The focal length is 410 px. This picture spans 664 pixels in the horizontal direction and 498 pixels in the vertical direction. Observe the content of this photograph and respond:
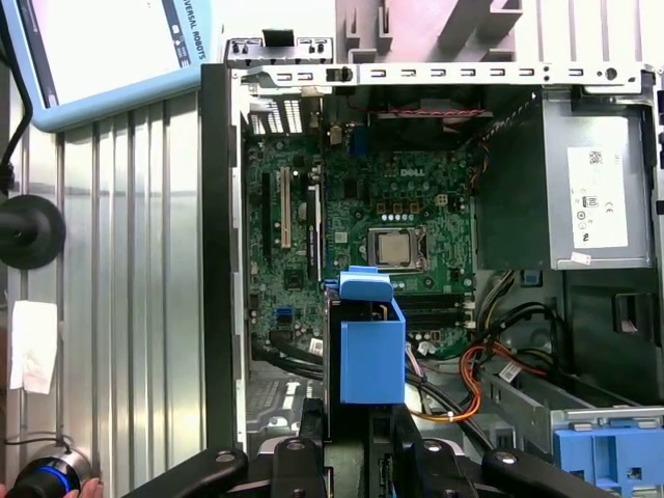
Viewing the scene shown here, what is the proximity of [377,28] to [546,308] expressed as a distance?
0.37 metres

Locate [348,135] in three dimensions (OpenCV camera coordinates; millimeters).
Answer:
(17, -128, 441)

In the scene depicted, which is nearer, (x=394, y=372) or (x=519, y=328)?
(x=394, y=372)

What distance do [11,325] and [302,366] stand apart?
13.08 inches

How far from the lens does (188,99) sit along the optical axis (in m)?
0.46

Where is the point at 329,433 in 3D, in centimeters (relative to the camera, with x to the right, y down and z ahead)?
(-0.1, 5.7, 13.0)

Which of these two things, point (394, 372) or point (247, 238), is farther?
point (247, 238)

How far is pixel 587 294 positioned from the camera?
0.42 meters

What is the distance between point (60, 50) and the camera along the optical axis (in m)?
0.44

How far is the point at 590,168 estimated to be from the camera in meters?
0.31

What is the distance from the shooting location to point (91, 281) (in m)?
0.45

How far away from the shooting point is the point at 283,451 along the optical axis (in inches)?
4.16

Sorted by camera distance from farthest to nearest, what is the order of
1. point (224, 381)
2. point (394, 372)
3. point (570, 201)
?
point (570, 201)
point (224, 381)
point (394, 372)

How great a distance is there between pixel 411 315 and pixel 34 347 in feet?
1.35

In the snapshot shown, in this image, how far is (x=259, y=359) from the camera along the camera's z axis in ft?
1.38

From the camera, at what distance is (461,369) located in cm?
41.1

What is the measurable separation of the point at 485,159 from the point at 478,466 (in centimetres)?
37.4

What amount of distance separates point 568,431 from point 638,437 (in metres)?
0.05

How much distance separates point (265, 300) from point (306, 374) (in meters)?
0.10

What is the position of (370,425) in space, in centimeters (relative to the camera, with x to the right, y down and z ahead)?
(1.2, 5.3, 12.6)

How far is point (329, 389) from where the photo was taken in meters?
0.13

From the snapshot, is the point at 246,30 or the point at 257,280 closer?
the point at 257,280

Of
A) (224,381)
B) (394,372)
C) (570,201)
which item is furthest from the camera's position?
(570,201)
